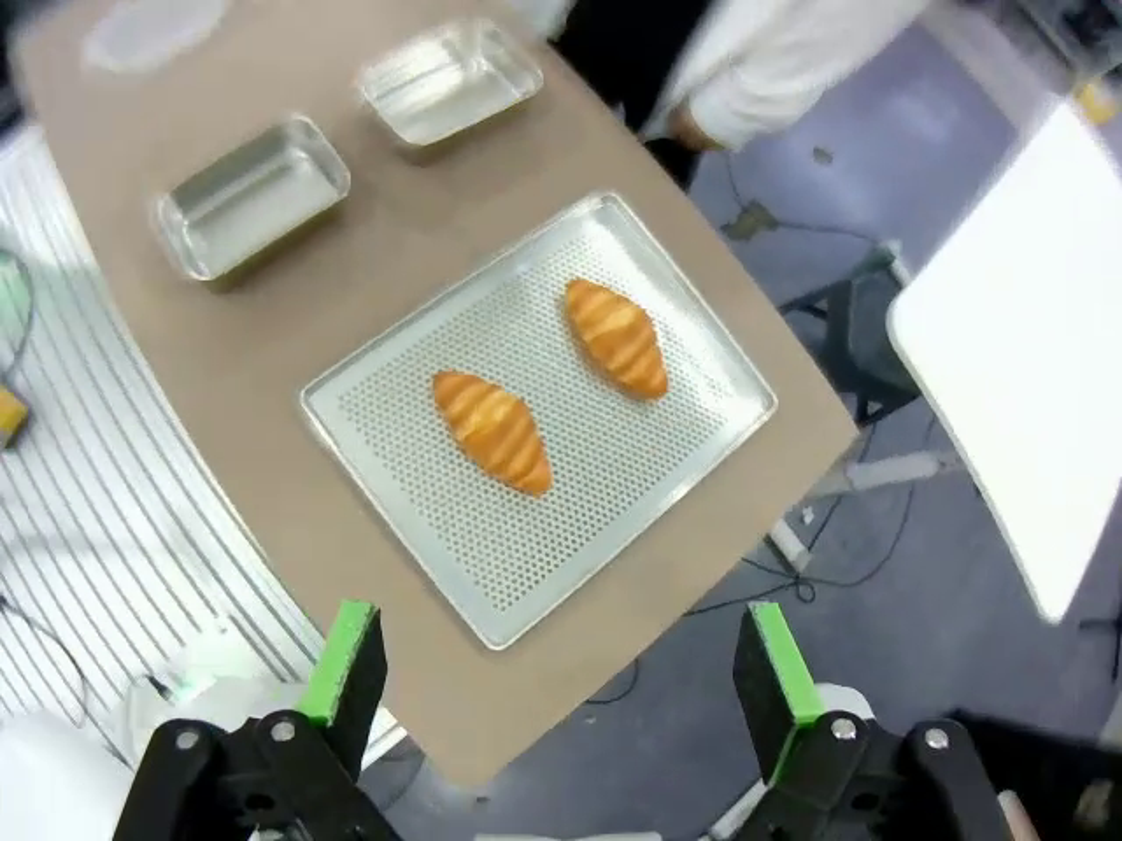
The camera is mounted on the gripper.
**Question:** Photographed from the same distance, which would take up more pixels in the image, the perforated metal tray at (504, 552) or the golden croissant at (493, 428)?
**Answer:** the perforated metal tray

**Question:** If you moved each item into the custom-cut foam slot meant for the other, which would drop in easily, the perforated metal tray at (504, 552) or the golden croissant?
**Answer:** the golden croissant

